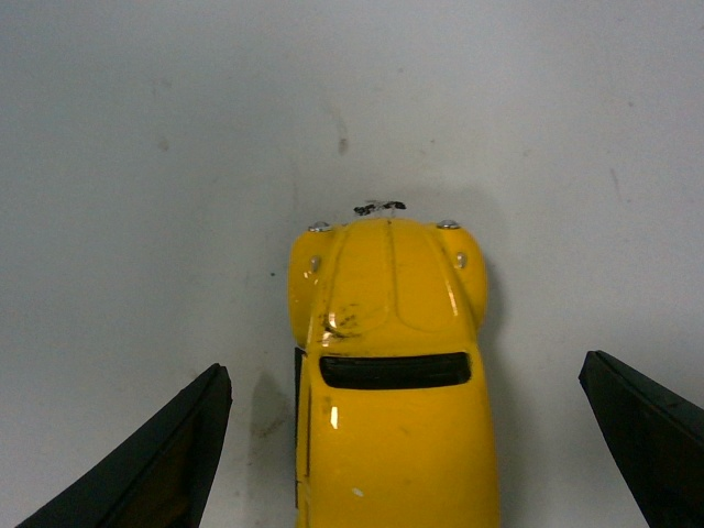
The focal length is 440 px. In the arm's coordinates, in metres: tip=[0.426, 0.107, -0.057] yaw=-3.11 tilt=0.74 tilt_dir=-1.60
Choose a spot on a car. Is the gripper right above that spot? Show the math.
Car: pixel (389, 374)
Where the gripper would land: (386, 367)
Offset right in the image ~ -0.001 m
Offset up in the image ~ -0.001 m
Image right, in the arm's axes = (cos(yaw), sin(yaw)) = (cos(-3.11), sin(-3.11)) = (-1.000, -0.032)
Image up, in the arm's axes = (-sin(yaw), cos(yaw)) = (0.032, -1.000)
Move = offset right * image right + offset up * image up = -0.001 * (-1.000, -0.032) + (-0.001) * (0.032, -1.000) = (0.001, 0.001) m
New position = tip + move = (0.426, 0.107) + (0.001, 0.001) = (0.427, 0.108) m
Distance to move = sqrt(0.001**2 + 0.001**2) = 0.001 m
Lined up (within 0.02 m)? 0.001 < 0.02, so yes
